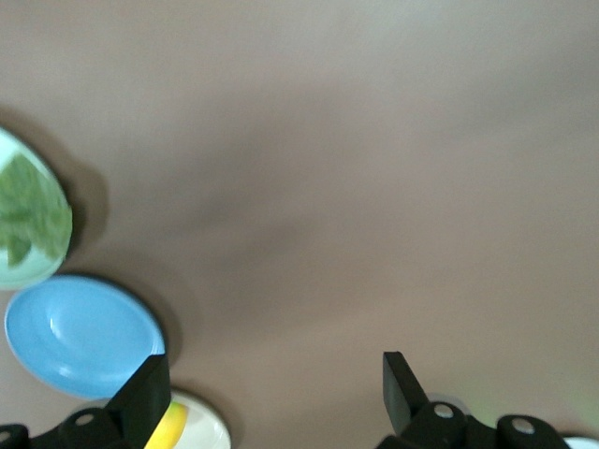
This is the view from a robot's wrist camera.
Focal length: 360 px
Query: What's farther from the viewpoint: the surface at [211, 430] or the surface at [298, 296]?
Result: the surface at [211, 430]
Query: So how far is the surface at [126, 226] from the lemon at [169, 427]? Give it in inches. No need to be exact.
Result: roughly 11 inches
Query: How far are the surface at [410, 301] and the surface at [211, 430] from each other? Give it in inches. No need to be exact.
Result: roughly 14 inches
